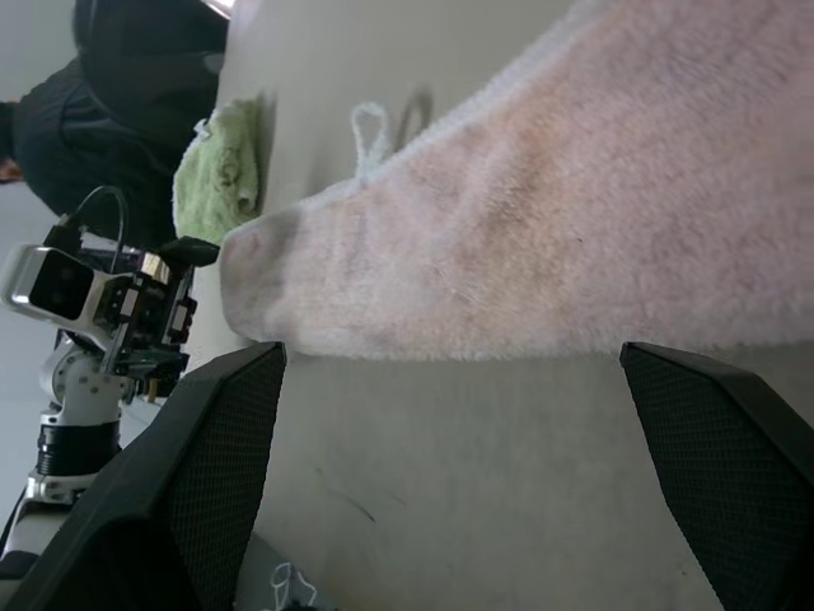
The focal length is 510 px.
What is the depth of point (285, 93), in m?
0.47
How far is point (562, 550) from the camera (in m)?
0.16
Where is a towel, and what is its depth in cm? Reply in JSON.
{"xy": [617, 194], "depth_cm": 14.7}
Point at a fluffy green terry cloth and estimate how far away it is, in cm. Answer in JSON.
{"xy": [216, 187], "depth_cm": 48.5}
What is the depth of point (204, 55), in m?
0.82
